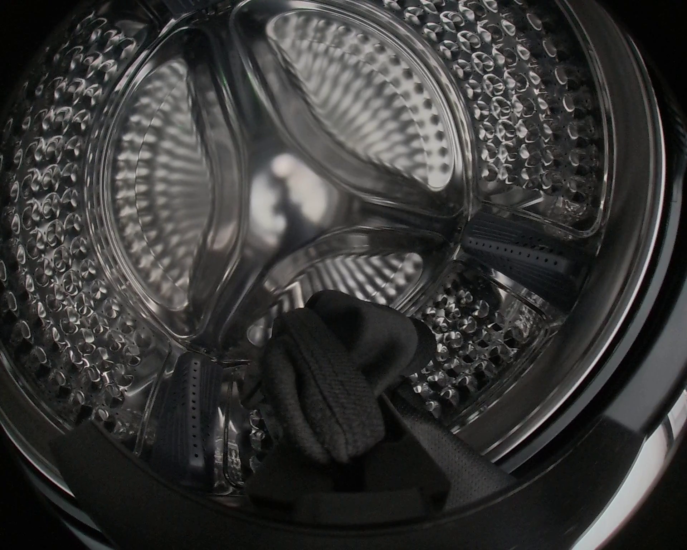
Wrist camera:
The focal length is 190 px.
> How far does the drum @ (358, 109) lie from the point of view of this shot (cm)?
About 14.0 centimeters
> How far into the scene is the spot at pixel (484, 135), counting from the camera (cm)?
About 16.6 centimeters
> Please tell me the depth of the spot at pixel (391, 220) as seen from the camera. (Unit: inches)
About 8.1 inches
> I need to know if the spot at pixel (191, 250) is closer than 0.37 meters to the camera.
Yes
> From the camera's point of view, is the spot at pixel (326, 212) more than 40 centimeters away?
No
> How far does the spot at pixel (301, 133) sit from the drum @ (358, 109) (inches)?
About 2.5 inches
